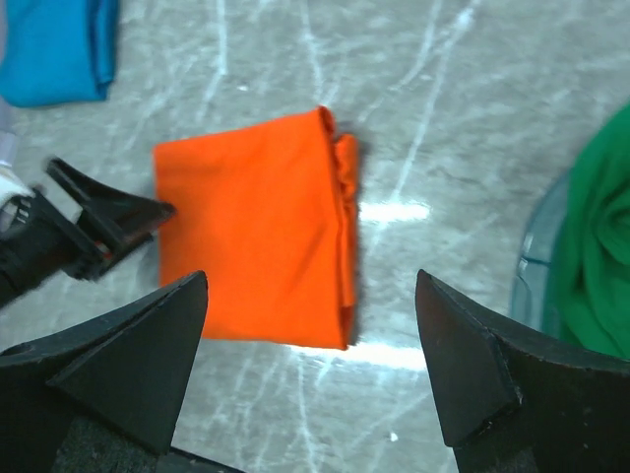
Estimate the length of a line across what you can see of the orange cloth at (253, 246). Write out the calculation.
True size ≈ 21.1 cm
Endpoints: (252, 339), (256, 126)
Apparent size = √((256 − 252)² + (339 − 126)²) = 213 px
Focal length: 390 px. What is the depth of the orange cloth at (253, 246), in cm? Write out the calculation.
Depth = focal length × true size / apparent size = 390 × 21.1 / 213 = 38.6 cm
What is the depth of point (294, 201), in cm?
36.8
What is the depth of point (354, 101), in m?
0.367
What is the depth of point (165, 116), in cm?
48.3
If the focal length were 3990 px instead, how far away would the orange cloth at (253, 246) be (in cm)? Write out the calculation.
Depth = focal length × true size / apparent size = 3990 × 21.1 / 213 = 395.3 cm
